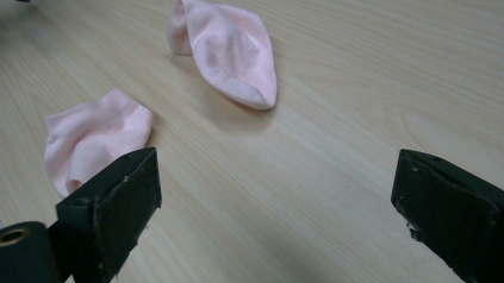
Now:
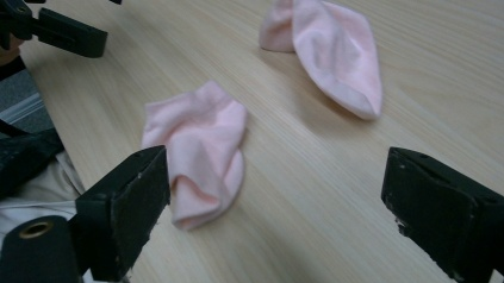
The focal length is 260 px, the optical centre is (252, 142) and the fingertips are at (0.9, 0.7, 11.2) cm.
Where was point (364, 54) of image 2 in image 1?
[262, 50]
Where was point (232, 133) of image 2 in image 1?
[137, 136]
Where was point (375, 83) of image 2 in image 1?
[271, 76]
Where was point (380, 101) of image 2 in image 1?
[275, 92]
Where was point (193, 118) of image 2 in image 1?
[99, 126]
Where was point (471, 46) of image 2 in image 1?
[360, 35]
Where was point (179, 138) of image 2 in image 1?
[81, 146]
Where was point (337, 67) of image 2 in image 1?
[237, 64]
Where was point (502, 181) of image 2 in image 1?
[382, 154]
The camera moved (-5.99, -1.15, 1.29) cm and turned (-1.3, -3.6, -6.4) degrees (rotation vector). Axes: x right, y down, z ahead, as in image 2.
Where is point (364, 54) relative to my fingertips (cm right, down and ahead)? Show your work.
Match in image 1: (262, 50)
Lens distortion: small
Without the rotation = (262, 50) rotated by (1.3, 3.6, 6.4) degrees = (289, 45)
Disparity in x = 289 - 364 = -75 px
Pixels from centre = 289 - 252 = 37 px
Depth = (focal length * move right - pixels from centre * move ahead) / disparity = (260 * (-5.99) - 37 * 1.29) / (-75) = (-1557.4 - 47.73) / (-75) = -1605.13 / (-75) = 21.4 cm
Right of the camera = (x - centre x) * depth / focal length = (364 - 252) * 21.4 / 260 = 9.2 cm
Down from the camera = (y - centre y) * depth / focal length = (54 - 142) * 21.4 / 260 = -7.2 cm
From the fingertips = (right, down, depth) - fingertips = (9.2, -7.2, 21.4) - (0.9, 0.7, 11.2) = (8.3, -7.9, 10.2) cm
Would the fingertips close on that exact spot? no
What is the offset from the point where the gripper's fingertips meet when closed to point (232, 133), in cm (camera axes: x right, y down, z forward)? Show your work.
Match in image 1: (137, 136)
Lens distortion: small
Without the rotation = (137, 136) rotated by (1.3, 3.6, 6.4) degrees = (158, 119)
Disparity in x = 158 - 232 = -74 px
Pixels from centre = 158 - 252 = -94 px
Depth = (focal length * move right - pixels from centre * move ahead) / disparity = (260 * (-5.99) - (-94) * 1.29) / (-74) = (-1557.4 - (-121.26)) / (-74) = -1436.14 / (-74) = 19.4 cm
Right of the camera = (x - centre x) * depth / focal length = (232 - 252) * 19.4 / 260 = -1.5 cm
Down from the camera = (y - centre y) * depth / focal length = (133 - 142) * 19.4 / 260 = -0.7 cm
From the fingertips = (right, down, depth) - fingertips = (-1.5, -0.7, 19.4) - (0.9, 0.7, 11.2) = (-2.4, -1.4, 8.2) cm
Would the fingertips close on that exact spot? no
